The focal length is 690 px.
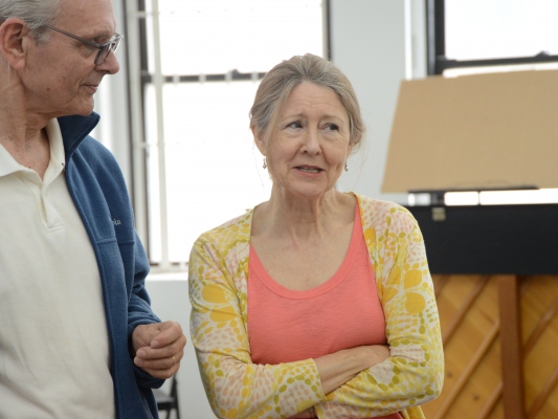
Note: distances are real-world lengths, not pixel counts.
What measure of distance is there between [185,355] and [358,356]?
3186 mm

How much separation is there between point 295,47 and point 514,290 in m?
2.47

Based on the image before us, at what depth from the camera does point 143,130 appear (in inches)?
189

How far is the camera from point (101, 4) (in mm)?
1378

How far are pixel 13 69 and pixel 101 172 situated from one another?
32cm

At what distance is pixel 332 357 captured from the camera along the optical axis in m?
1.49

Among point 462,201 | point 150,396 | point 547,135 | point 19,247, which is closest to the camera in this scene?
point 19,247

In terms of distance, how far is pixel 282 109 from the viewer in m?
1.61

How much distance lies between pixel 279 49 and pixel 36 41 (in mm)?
3341

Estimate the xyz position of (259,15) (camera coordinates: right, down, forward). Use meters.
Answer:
(-0.13, -1.27, 4.55)

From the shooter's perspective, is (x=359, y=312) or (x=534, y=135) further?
(x=534, y=135)

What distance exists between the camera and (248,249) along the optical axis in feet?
5.35

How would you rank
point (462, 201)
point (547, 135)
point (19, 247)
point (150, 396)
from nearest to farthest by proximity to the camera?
point (19, 247) < point (150, 396) < point (547, 135) < point (462, 201)

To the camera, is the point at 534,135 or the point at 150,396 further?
the point at 534,135

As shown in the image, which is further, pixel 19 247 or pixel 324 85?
pixel 324 85

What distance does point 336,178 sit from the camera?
64.5 inches

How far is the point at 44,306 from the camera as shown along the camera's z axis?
1.33m

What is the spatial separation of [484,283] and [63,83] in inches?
75.3

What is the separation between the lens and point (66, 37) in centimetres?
134

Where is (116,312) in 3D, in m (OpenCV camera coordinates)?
(-0.34, 0.22, 1.45)

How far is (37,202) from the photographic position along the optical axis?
136cm

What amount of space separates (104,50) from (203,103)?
3.29 m

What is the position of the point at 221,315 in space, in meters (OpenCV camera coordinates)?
(-0.13, 0.24, 1.54)
